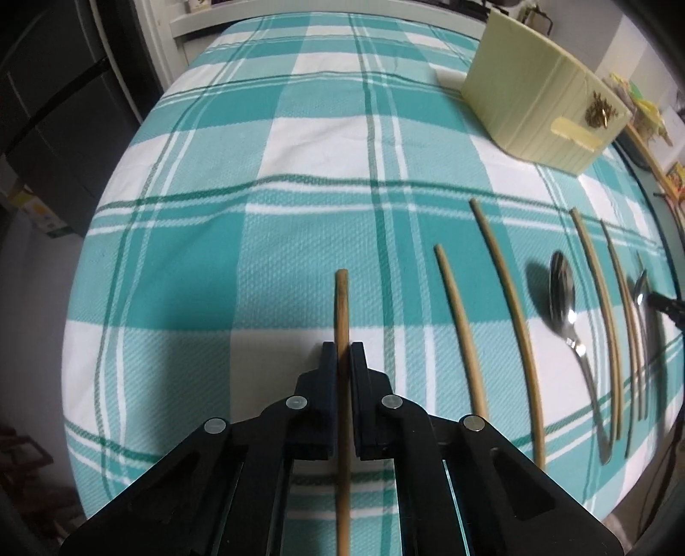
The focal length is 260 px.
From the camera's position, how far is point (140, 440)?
9.9 centimetres

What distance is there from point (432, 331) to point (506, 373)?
0.06m

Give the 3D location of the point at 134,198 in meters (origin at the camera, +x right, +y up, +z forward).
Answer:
(-0.162, 0.067, 0.154)

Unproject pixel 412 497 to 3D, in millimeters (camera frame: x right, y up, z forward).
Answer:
(16, -49, 44)

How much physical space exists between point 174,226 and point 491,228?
215 millimetres

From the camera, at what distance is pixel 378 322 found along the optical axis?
0.439 ft

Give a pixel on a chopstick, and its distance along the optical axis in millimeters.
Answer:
[343,308], 133 millimeters

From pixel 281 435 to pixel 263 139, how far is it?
19.4 cm

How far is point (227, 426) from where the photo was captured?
6.5 cm

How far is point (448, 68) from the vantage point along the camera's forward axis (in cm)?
25.7

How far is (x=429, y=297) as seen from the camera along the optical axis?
14.0cm

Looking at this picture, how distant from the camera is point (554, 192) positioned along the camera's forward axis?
0.18 meters

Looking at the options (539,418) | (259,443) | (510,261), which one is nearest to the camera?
(259,443)

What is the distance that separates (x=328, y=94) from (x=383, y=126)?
68 mm

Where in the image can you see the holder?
(535, 103)

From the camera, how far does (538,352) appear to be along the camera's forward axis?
0.13 metres

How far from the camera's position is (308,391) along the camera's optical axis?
0.278 feet

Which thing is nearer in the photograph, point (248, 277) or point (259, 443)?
point (259, 443)

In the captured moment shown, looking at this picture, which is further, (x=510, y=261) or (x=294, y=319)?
(x=510, y=261)
